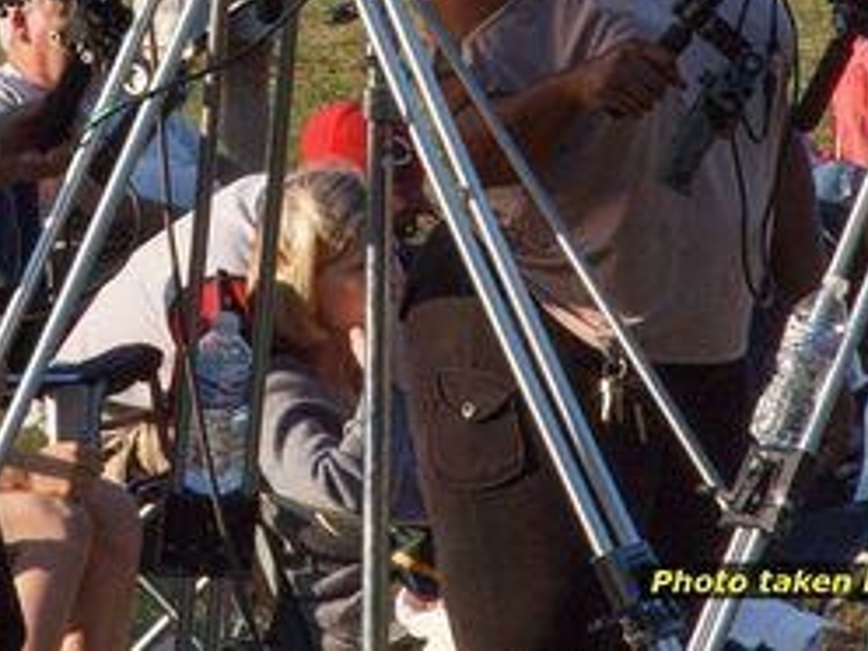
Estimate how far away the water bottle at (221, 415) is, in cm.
1028.5
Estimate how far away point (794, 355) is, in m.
8.023
